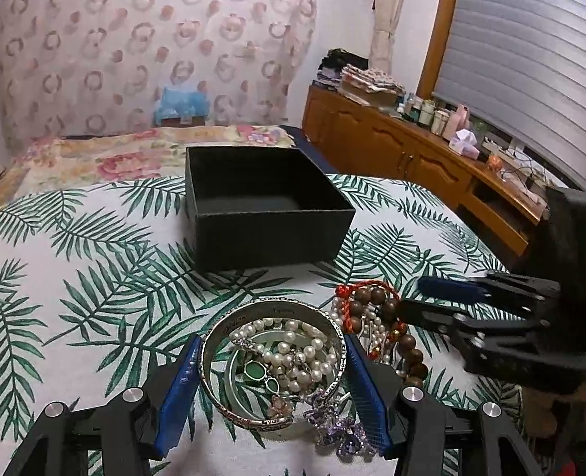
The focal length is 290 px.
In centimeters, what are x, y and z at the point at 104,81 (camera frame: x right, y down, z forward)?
(-121.3, -109.8, 138.5)

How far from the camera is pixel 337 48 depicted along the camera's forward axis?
1915mm

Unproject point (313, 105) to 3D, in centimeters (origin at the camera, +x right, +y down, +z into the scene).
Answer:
(17.4, -105.7, 209.9)

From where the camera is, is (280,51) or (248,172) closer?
(248,172)

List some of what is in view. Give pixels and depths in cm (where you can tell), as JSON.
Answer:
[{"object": "purple brooch", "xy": [338, 429], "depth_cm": 13.1}, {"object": "silver bangle", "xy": [274, 311]}]

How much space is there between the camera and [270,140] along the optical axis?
4.423ft

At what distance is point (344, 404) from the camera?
156mm

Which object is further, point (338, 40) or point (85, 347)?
point (338, 40)

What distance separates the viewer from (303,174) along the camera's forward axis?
1.015ft

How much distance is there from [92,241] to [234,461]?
21.8 cm

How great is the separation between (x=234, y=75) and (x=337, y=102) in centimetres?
76.0

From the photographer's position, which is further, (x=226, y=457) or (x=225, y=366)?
(x=225, y=366)

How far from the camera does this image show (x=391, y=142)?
1.487 m

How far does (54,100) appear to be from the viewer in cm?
124.7

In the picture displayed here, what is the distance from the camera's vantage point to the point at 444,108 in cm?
161.8

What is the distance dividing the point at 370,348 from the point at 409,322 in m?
0.034

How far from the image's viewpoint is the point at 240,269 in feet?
0.750

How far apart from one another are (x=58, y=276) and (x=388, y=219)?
368mm
